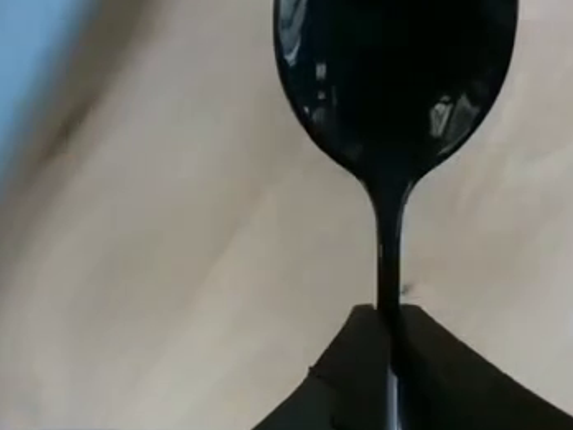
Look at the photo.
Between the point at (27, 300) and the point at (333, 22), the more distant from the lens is the point at (27, 300).
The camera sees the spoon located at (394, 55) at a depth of 9.0 cm.
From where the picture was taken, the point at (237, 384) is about 13.7 cm away.
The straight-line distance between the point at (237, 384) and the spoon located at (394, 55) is 9.0 cm.
